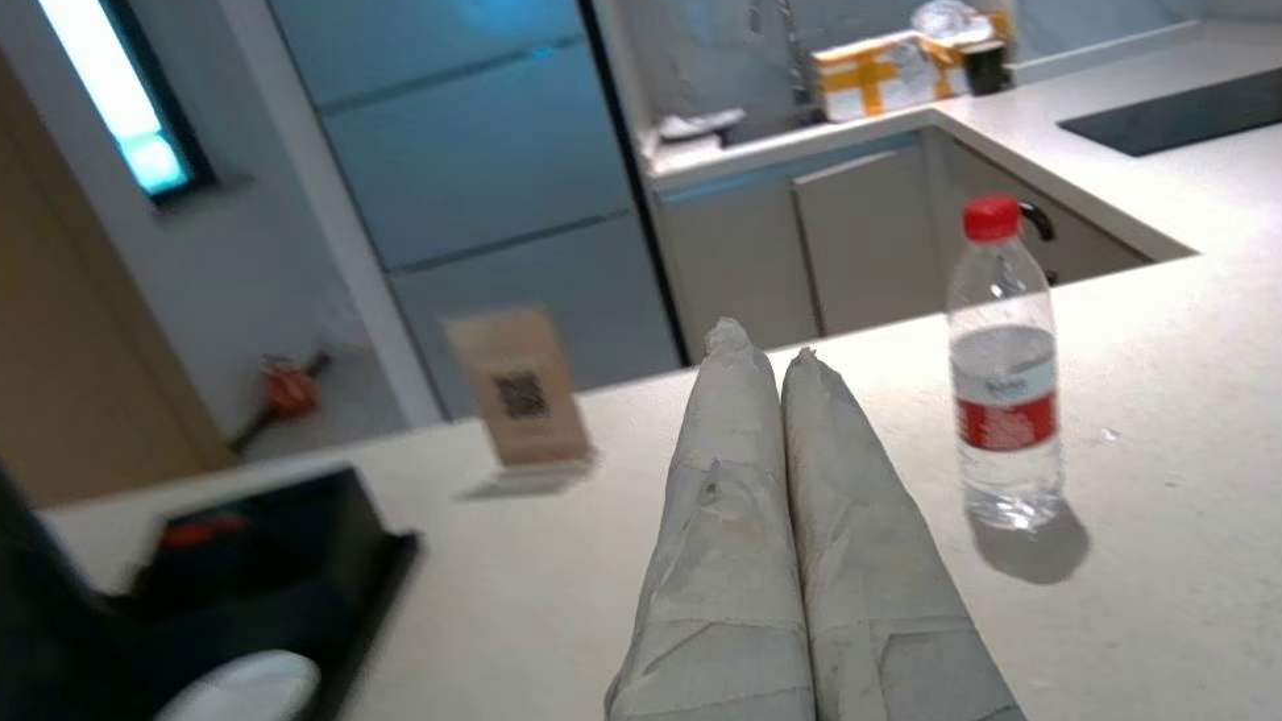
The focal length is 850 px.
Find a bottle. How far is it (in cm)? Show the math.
Location: (1008, 372)
Edge pixels: (996, 197), (1010, 530)
Span in the image = √((1010 - 996)² + (530 - 197)²) = 333 px
Actual span ≈ 21.5 cm
Depth = focal length · actual span / span in the image = 850 · 21.5 / 333 = 54.9 cm
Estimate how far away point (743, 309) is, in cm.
212.2
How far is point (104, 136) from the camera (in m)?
3.050
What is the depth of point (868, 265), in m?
2.069
